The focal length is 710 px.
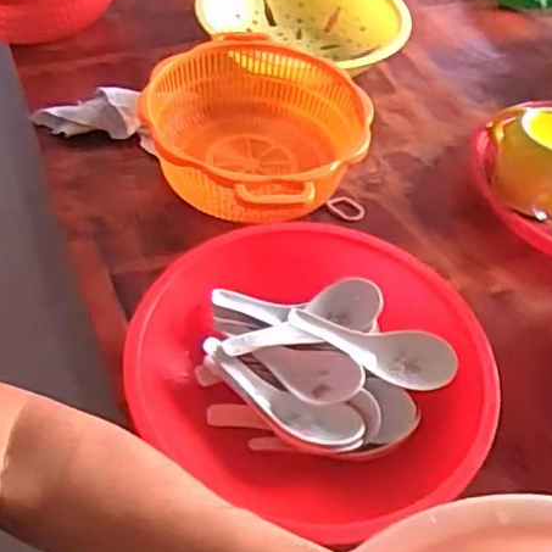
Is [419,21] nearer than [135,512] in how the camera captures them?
No

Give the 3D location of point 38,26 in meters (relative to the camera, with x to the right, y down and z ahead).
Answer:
(-0.274, -0.288, 0.797)

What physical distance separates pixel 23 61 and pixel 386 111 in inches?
17.39

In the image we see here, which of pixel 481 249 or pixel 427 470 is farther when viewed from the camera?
pixel 481 249

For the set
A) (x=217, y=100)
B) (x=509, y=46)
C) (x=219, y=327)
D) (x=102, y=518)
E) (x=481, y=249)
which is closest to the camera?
(x=102, y=518)

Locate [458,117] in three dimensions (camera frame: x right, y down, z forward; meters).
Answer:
(0.216, -0.188, 0.831)

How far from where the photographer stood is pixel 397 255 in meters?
0.560

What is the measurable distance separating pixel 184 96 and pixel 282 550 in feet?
1.760

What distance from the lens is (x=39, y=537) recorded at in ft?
1.151

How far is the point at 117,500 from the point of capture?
1.121ft

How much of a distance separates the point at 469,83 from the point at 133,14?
0.459 m

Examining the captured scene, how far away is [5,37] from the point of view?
817 millimetres

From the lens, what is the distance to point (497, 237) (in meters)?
0.691

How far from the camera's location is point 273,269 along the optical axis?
1.819ft

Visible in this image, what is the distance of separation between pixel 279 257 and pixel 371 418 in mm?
142

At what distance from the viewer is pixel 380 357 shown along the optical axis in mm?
532

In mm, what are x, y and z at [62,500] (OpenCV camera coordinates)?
(-102, 107, 341)

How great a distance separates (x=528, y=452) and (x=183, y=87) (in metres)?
0.491

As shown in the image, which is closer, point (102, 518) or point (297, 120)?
point (102, 518)

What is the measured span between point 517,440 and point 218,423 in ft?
0.739

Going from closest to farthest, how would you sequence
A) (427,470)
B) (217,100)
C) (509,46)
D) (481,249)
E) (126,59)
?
(427,470)
(481,249)
(217,100)
(126,59)
(509,46)

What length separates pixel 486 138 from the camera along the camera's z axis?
30.44 inches

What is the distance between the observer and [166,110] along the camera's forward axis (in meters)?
0.748
